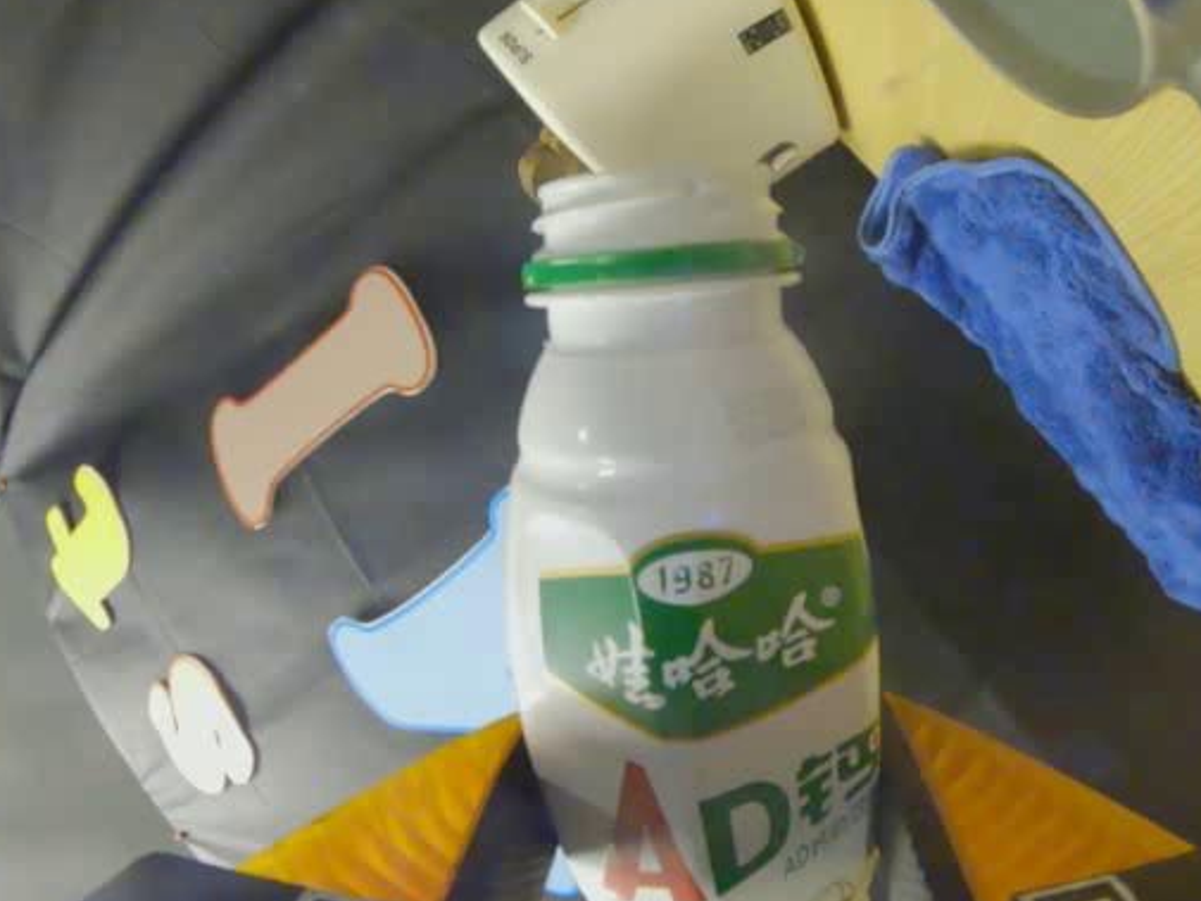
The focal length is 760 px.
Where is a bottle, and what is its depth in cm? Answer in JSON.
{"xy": [686, 574], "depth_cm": 9.4}
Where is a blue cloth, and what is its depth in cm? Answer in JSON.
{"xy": [983, 234], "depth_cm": 38.0}
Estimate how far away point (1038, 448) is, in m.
0.539
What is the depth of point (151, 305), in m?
0.700
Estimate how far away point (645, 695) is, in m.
0.095
